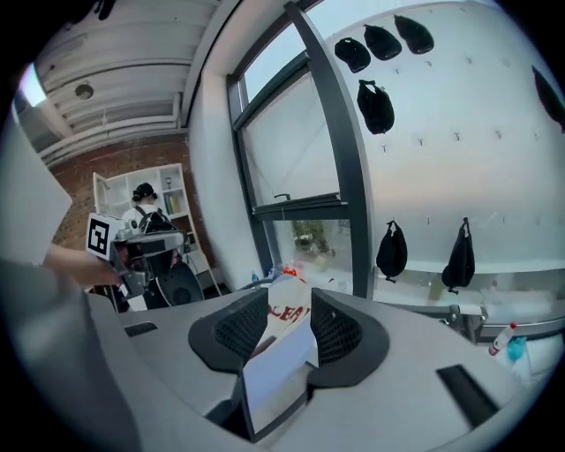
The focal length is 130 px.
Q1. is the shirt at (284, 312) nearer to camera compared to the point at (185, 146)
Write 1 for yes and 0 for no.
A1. 1

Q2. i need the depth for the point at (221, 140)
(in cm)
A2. 94.5 cm

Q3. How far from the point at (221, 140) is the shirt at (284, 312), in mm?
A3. 1272 mm

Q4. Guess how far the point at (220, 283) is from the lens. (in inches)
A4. 74.0 in

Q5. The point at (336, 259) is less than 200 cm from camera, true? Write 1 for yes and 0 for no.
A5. 1

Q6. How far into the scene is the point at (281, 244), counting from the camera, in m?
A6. 1.145 m

